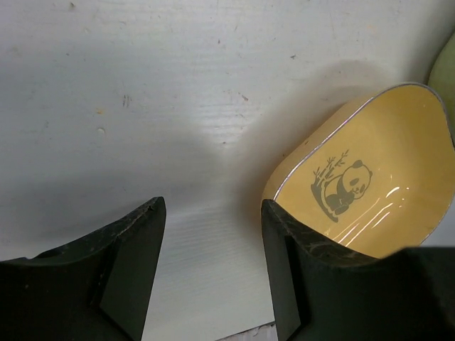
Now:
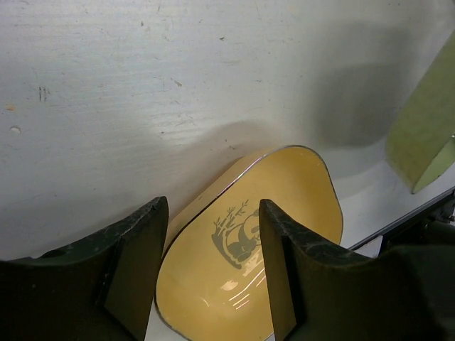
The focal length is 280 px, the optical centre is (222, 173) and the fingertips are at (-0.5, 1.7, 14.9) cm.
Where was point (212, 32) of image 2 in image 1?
[285, 50]
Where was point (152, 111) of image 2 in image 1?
[217, 122]
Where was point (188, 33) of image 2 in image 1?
[261, 51]
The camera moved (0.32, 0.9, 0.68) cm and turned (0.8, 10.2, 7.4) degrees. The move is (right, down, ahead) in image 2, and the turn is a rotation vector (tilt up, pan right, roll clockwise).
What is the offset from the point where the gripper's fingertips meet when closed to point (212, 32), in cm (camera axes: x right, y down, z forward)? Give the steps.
Match in image 1: (285, 50)
Lens distortion: small
Corrected for the turn = (285, 50) rotated by (-0.8, -10.2, -7.4) degrees = (218, 53)
Disparity in y = 53 − 32 = 21 px
Pixels from centre = 53 − 173 = -120 px
Depth = (focal length × move down − pixels from centre × move ahead) ÷ disparity = (280 × 0.9 − (-120) × 0.68) ÷ 21 = (252 − (-81.6)) ÷ 21 = 333.6 ÷ 21 = 15.9 cm
Right of the camera = (x − centre x) × depth ÷ focal length = (212 − 222) × 15.9 ÷ 280 = -0.6 cm
Down from the camera = (y − centre y) × depth ÷ focal length = (32 − 173) × 15.9 ÷ 280 = -8.0 cm
Offset = (right, down, depth) − fingertips = (-0.6, -8.0, 15.9) − (-0.5, 1.7, 14.9) = (-0.1, -9.7, 1.0) cm
Between the fingers? no
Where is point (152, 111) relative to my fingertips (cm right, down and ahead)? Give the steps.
Match in image 1: (217, 122)
Lens distortion: small
Corrected for the turn = (217, 122) rotated by (-0.8, -10.2, -7.4) degrees = (160, 129)
Disparity in y = 129 − 111 = 18 px
Pixels from centre = 129 − 173 = -44 px
Depth = (focal length × move down − pixels from centre × move ahead) ÷ disparity = (280 × 0.9 − (-44) × 0.68) ÷ 18 = (252 − (-29.92)) ÷ 18 = 281.92 ÷ 18 = 15.7 cm
Right of the camera = (x − centre x) × depth ÷ focal length = (152 − 222) × 15.7 ÷ 280 = -3.9 cm
Down from the camera = (y − centre y) × depth ÷ focal length = (111 − 173) × 15.7 ÷ 280 = -3.5 cm
Offset = (right, down, depth) − fingertips = (-3.9, -3.5, 15.7) − (-0.5, 1.7, 14.9) = (-3.4, -5.2, 0.8) cm
Between the fingers? no
